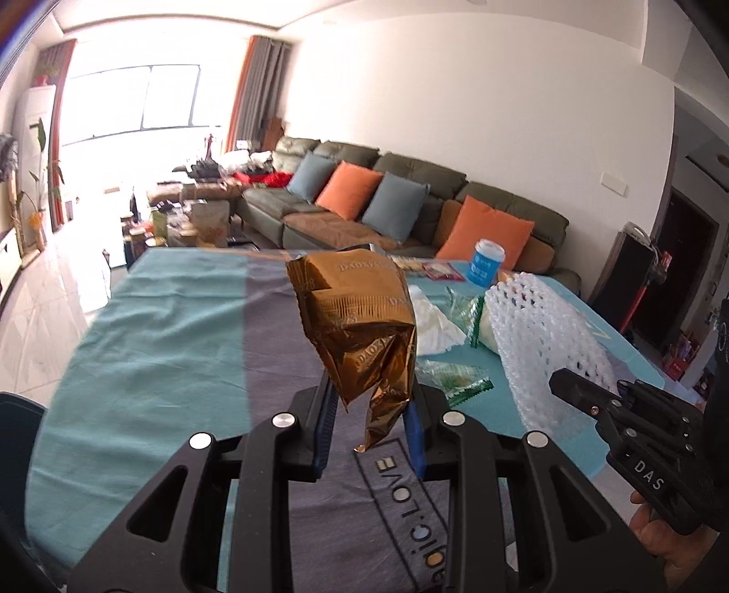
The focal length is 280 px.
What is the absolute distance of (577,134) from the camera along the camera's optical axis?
1116mm

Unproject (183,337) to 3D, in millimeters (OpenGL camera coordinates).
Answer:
(-173, -40, -222)

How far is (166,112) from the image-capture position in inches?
117.90

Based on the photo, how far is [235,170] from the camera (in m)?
2.462

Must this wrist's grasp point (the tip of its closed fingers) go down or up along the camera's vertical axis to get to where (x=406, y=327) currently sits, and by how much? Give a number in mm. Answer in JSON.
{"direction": "up", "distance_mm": 24}

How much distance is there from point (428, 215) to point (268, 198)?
1189 mm

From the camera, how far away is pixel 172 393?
6.70 inches

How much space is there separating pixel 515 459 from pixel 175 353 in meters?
0.256

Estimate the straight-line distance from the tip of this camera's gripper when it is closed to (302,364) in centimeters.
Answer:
12.7

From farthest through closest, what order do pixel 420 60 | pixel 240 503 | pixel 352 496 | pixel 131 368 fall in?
pixel 420 60 → pixel 131 368 → pixel 352 496 → pixel 240 503

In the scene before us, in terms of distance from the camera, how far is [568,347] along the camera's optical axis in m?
0.131

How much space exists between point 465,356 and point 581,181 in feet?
5.385

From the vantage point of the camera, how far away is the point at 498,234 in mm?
1261

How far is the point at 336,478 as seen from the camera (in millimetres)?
155

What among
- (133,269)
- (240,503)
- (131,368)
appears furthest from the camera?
(133,269)

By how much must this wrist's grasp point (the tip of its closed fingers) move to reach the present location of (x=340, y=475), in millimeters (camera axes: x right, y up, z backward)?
(-17, -85, -28)

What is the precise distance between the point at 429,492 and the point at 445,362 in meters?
0.148

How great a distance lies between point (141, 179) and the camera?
10.523 ft

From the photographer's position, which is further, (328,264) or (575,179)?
(575,179)

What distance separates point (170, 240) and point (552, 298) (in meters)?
1.148

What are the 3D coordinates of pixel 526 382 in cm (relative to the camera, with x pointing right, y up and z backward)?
(9.4, -5.1, -13.8)

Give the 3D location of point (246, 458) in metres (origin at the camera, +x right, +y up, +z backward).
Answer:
(-0.031, -0.042, -0.058)

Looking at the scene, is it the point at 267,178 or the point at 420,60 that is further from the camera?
the point at 267,178

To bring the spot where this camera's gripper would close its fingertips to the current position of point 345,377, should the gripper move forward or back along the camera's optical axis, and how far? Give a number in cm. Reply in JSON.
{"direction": "back", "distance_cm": 3.8}

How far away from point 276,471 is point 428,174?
1892 mm

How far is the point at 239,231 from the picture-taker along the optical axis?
2.247 meters

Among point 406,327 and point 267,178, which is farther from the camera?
point 267,178
